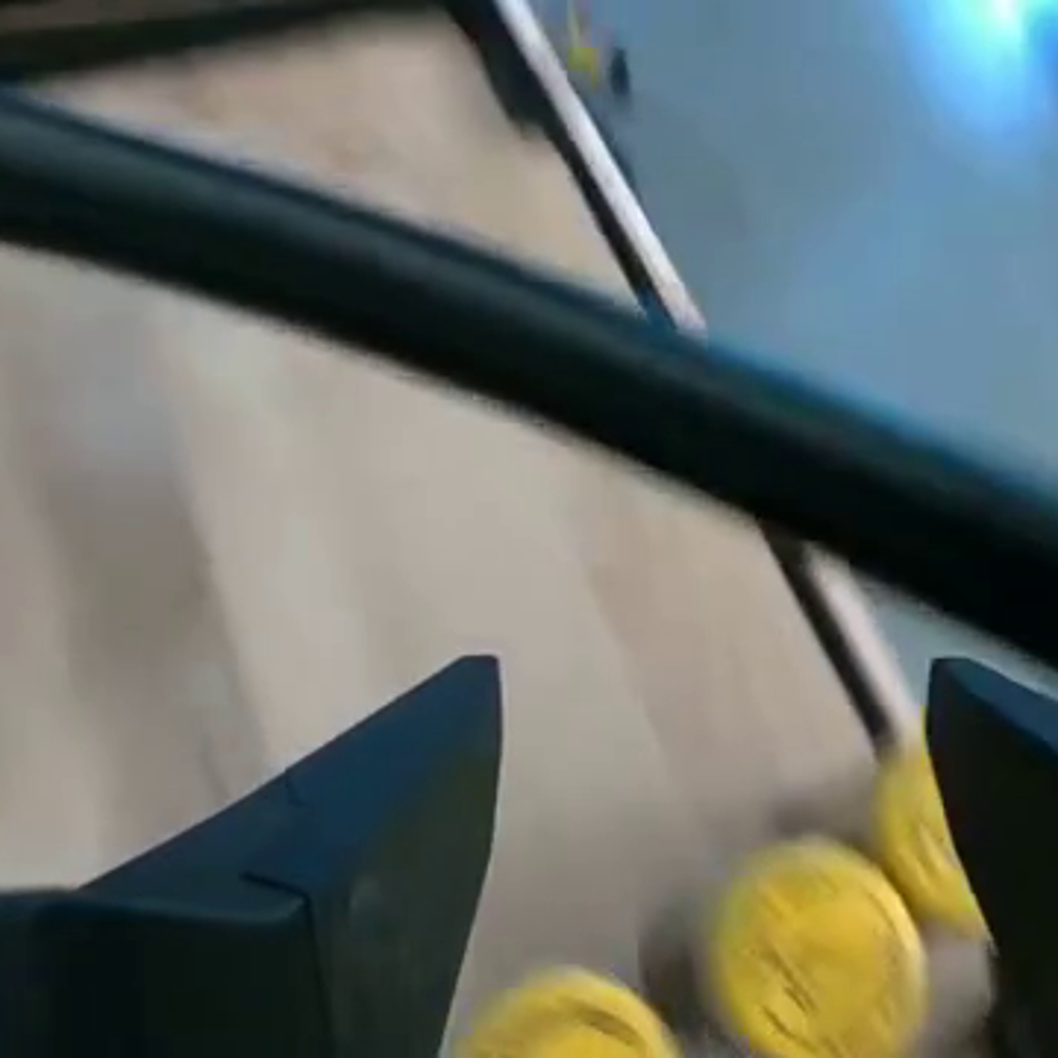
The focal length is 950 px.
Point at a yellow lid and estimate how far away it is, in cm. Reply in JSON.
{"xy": [812, 959], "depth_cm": 20.8}
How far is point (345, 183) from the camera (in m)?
0.472
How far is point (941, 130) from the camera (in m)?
1.816
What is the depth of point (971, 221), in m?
1.717
